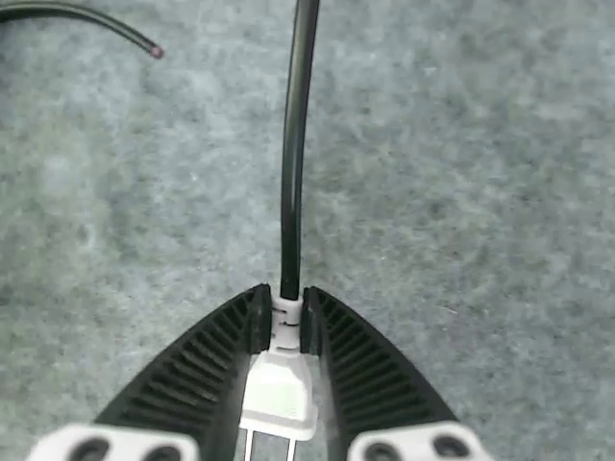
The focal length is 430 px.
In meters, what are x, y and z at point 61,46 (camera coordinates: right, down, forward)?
(-0.079, -0.057, 0.134)

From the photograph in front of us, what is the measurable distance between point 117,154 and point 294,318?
77 mm

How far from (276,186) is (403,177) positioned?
0.133 ft

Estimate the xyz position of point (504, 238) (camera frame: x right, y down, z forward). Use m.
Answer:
(0.060, 0.002, 0.139)

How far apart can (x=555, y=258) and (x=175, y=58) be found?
13.5 centimetres

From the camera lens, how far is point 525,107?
13.2 centimetres

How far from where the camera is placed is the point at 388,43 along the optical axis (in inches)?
5.14

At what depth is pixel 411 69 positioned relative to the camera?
0.131 m

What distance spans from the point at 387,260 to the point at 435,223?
0.020 m

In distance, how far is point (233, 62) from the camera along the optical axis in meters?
0.133

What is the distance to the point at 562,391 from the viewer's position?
147 millimetres

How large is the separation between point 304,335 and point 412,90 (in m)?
0.080

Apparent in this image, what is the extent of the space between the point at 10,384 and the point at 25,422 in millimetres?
15

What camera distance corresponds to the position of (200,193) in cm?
14.0

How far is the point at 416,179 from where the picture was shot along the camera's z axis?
0.450ft

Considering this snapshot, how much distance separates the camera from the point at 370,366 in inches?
3.77

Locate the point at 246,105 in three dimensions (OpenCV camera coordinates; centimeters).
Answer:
(-2.2, -3.9, 13.5)

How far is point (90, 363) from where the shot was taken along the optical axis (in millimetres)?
151
